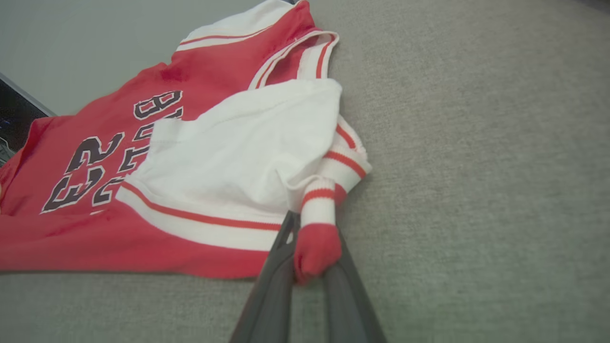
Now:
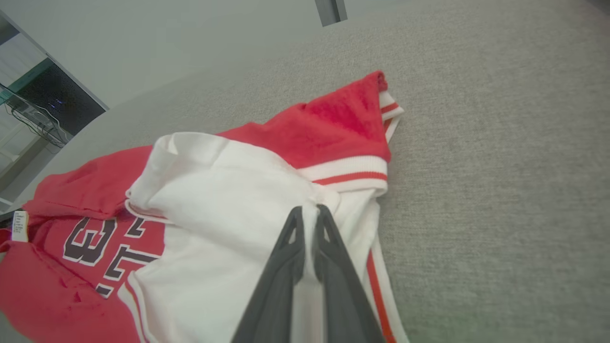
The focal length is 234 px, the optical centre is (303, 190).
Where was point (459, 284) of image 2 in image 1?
[420, 185]
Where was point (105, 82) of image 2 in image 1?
[55, 91]
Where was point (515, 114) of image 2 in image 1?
[454, 52]
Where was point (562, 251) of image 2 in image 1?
[502, 145]
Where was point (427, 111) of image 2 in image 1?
[380, 60]
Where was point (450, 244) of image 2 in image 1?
[409, 156]
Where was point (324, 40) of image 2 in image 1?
hidden
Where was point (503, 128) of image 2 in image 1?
[445, 64]
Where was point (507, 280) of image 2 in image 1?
[460, 174]
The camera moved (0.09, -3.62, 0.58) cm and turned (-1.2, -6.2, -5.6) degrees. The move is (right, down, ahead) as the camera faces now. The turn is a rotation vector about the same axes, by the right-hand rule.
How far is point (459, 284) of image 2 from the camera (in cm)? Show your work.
Same point in image 1: (420, 185)
Lens distortion: small
With the camera's turn undone = (420, 185) rotated by (1.2, 6.2, 5.6) degrees = (454, 193)
Shift in y = 193 − 284 = -91 px
Pixels from centre = 193 − 190 = 3 px
Depth = (focal length × move down − pixels from centre × move ahead) ÷ shift = (234 × (-3.62) − 3 × 0.58) ÷ (-91) = (-847.08 − 1.74) ÷ (-91) = -848.82 ÷ (-91) = 9.3 cm
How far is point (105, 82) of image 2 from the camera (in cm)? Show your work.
Same point in image 1: (55, 91)
Lens distortion: too large to triangulate
Depth by eye ≈ 87.9 cm
